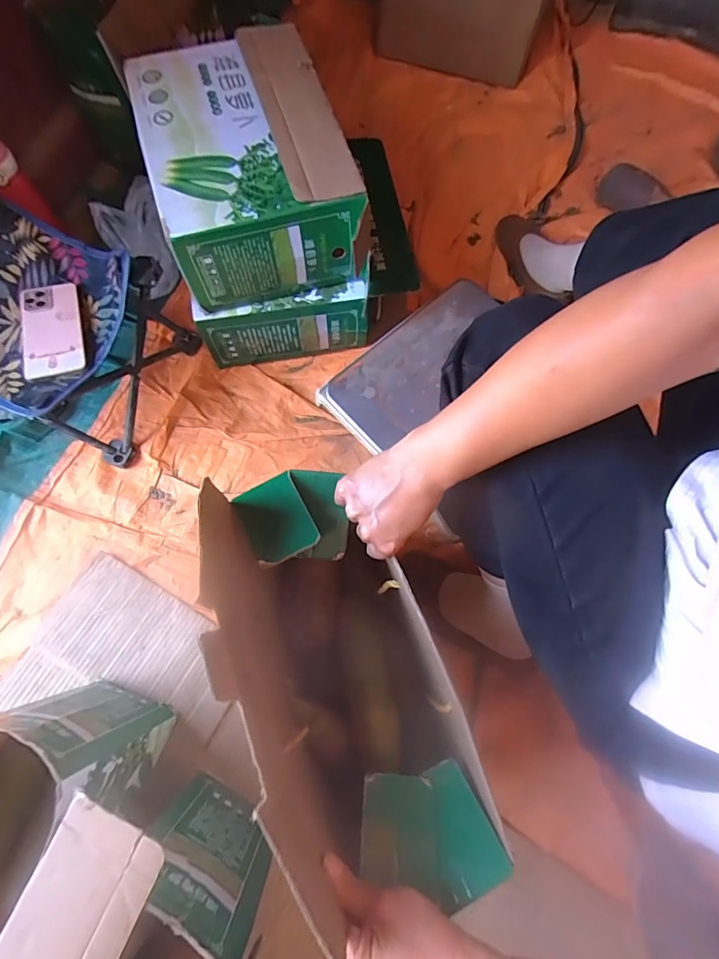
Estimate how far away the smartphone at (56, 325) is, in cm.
61.0
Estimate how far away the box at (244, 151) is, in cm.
65.9
